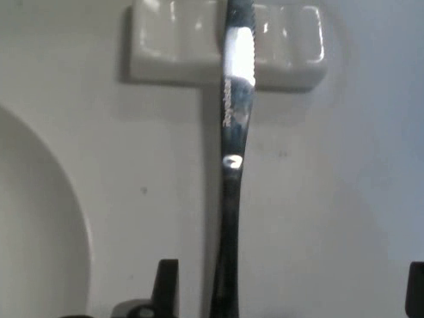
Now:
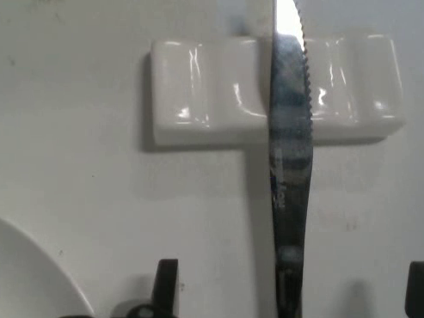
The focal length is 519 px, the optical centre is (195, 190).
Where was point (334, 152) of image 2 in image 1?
[273, 96]
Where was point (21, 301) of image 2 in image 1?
[16, 182]
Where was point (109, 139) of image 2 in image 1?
[94, 69]
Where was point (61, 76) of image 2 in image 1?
[58, 16]
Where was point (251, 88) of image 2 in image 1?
[211, 35]
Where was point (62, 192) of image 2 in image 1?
[53, 106]
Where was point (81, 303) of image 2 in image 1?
[67, 181]
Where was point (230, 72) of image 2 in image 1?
[195, 22]
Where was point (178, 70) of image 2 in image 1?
[154, 16]
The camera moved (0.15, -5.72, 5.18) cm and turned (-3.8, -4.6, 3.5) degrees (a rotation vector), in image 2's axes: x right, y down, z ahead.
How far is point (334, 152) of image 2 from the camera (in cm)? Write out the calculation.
In image 1: (273, 96)
Lens distortion: small
With the camera's turn undone = (273, 96) rotated by (3.8, 4.6, -3.5) degrees = (311, 52)
Disparity in y = 52 - 152 = -100 px
Pixels from centre = 52 - 190 = -138 px
Depth = (focal length * move down - pixels from centre * move ahead) / disparity = (519 * (-5.72) - (-138) * 5.18) / (-100) = (-2968.68 - (-714.84)) / (-100) = -2253.84 / (-100) = 22.5 cm
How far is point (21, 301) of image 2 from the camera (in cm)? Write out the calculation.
In image 1: (16, 182)
Lens distortion: small
With the camera's turn undone = (16, 182) rotated by (3.8, 4.6, -3.5) degrees = (60, 158)
Disparity in y = 158 - 301 = -143 px
Pixels from centre = 158 - 190 = -32 px
Depth = (focal length * move down - pixels from centre * move ahead) / disparity = (519 * (-5.72) - (-32) * 5.18) / (-143) = (-2968.68 - (-165.76)) / (-143) = -2802.92 / (-143) = 19.6 cm
